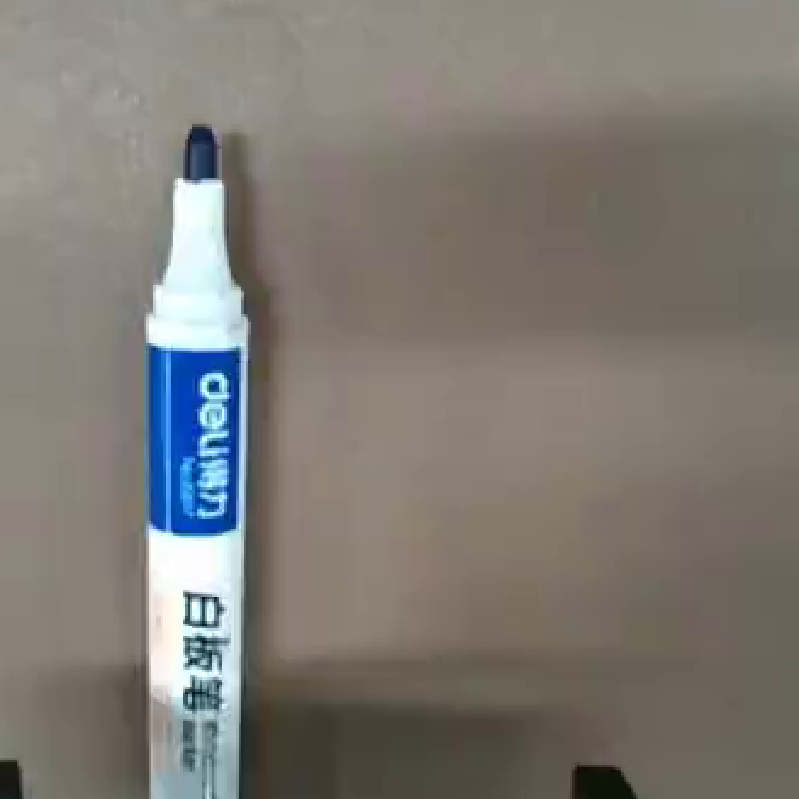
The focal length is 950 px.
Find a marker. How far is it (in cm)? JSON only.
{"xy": [191, 556], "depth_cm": 14.4}
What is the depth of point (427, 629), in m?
0.156
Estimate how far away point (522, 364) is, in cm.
14.2
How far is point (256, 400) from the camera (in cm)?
14.8
